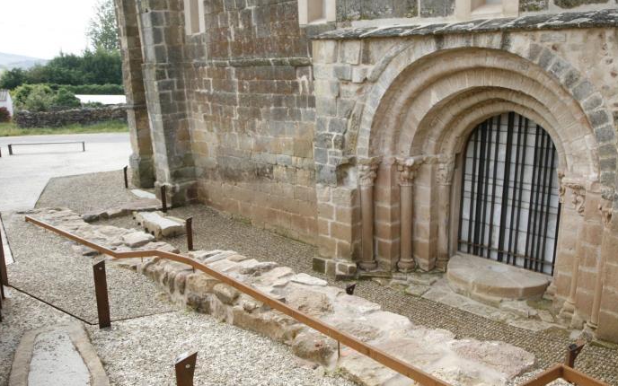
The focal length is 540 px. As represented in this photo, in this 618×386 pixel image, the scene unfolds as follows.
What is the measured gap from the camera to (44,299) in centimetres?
578

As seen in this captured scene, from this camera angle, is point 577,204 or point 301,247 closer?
point 577,204

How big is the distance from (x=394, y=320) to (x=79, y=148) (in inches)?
829

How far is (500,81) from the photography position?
6256 millimetres

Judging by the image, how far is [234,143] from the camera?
37.0 ft

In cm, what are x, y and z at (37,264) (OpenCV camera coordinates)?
(-355, 94, 714)

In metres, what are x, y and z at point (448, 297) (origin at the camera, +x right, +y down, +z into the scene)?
(1.88, 1.41, 7.16)

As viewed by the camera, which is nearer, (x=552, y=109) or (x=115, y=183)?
(x=552, y=109)

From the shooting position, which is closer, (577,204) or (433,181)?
(577,204)

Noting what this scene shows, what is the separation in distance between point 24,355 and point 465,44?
5281mm

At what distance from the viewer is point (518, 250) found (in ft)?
24.1

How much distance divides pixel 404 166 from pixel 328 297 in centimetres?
307

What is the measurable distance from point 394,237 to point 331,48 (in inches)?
114

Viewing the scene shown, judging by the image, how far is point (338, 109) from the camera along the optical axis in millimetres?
7658

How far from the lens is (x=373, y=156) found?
7.59 m

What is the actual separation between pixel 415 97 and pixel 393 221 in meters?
1.85

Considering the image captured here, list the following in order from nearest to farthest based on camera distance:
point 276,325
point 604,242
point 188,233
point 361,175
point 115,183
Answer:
point 276,325 → point 604,242 → point 361,175 → point 188,233 → point 115,183

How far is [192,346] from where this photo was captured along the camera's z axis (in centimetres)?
449

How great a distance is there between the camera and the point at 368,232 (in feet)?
26.1

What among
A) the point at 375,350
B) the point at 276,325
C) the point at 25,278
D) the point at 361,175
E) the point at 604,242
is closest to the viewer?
the point at 375,350

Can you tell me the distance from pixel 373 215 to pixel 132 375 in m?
4.69

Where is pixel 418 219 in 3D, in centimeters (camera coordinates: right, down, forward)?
(162, 39, 791)

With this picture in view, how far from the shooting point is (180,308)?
547cm
